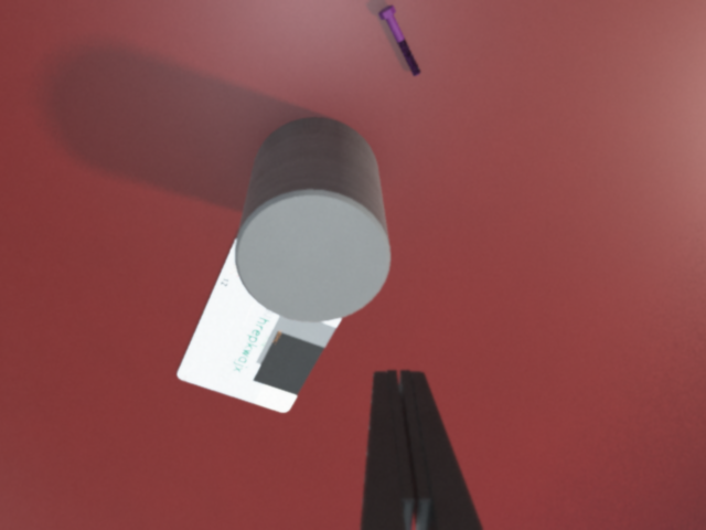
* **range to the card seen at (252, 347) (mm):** 292
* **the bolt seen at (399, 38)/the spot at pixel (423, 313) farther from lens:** spot at pixel (423, 313)
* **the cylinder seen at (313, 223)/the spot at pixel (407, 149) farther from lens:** spot at pixel (407, 149)
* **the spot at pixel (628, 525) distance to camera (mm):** 365
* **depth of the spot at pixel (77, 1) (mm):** 214
